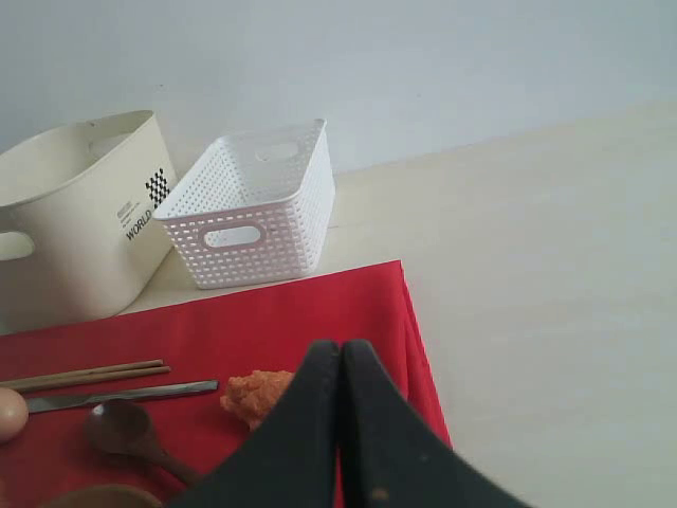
How far in front of the tool tip does the egg near 19,412 sit along the approach axis, ignoring sideways offset?
0.228 m
As seen by the hand camera, should the hand move up or down to line up on the egg near 19,412?
down
Which way must you shift to be aligned with the egg near 19,412: left or right?
left
